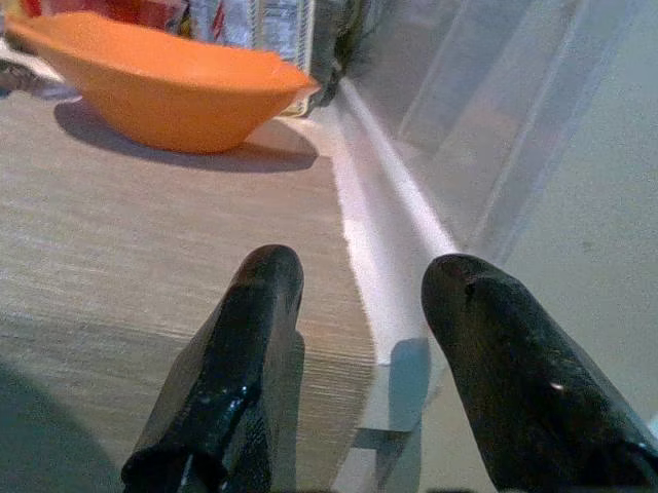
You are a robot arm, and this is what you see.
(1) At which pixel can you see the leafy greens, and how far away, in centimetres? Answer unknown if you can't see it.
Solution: unknown
(2) The bowl located at 154,87 is how far from the camera in centimetres? Number only. Answer unknown if you can't see it.
Solution: 21.2
(3) Give me the depth of point 72,388. Measure in centimetres. Number only.
Solution: 13.3
